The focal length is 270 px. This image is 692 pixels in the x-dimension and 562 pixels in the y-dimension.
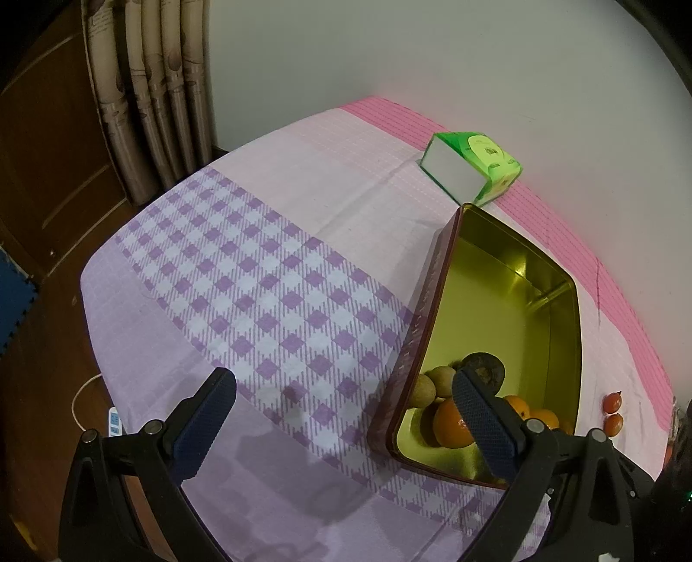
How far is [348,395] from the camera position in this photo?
0.594 ft

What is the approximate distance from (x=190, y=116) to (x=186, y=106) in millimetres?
49

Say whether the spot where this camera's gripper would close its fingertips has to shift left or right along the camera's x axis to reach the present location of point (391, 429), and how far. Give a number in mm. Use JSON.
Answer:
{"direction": "right", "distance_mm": 26}

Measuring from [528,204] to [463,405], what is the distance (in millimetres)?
435

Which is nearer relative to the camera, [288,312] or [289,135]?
[288,312]

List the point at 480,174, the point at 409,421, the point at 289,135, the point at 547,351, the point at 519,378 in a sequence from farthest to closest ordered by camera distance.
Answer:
1. the point at 289,135
2. the point at 480,174
3. the point at 547,351
4. the point at 519,378
5. the point at 409,421

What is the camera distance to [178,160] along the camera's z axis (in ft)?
2.594

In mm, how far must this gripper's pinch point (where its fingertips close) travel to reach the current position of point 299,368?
64

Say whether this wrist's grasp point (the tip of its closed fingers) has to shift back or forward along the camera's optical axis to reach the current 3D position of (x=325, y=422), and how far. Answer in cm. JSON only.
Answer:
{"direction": "forward", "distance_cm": 3.9}

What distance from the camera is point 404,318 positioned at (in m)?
0.218

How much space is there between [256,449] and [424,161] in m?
0.369

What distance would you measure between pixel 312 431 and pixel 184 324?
4.90 inches

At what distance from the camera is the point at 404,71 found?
374mm

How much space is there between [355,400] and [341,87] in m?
0.621

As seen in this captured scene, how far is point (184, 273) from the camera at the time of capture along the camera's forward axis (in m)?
0.198

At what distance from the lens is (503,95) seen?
0.304 meters

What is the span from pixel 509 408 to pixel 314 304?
160 mm

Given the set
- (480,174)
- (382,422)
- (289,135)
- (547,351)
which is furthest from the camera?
(289,135)

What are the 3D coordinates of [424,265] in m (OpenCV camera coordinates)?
(0.076, -0.027, 0.247)

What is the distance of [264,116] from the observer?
664 mm

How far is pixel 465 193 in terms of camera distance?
0.293 meters

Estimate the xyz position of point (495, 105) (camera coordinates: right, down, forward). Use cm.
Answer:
(26.7, -33.4, 32.8)

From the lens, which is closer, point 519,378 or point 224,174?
point 519,378

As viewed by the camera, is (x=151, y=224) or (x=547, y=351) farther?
(x=547, y=351)

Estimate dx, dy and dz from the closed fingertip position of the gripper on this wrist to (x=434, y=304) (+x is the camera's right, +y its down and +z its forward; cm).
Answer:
(6.1, -2.7, 4.5)

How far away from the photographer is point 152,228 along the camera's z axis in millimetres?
210

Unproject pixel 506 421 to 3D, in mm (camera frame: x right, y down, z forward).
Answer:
(52, 41, 67)
